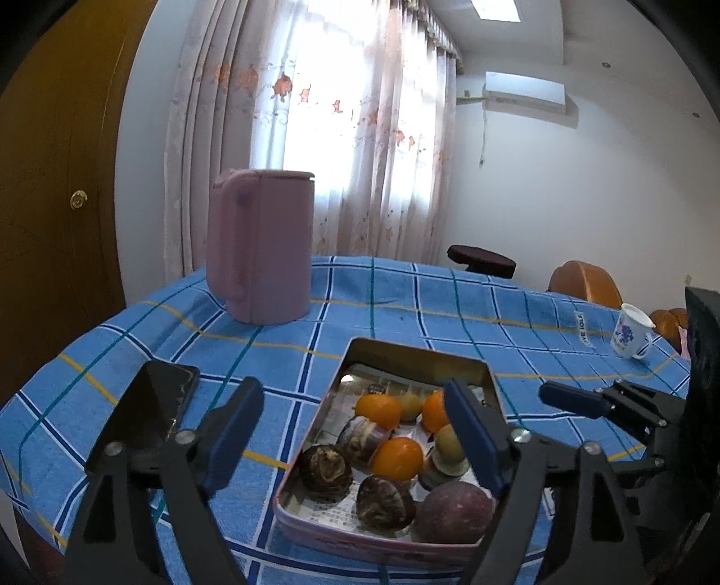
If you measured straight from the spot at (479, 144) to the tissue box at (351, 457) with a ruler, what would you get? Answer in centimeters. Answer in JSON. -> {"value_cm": null}
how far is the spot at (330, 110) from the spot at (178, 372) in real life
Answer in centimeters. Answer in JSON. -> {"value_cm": 128.3}
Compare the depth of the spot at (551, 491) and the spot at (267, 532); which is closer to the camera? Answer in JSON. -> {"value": "spot at (267, 532)"}
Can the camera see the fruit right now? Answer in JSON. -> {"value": true}
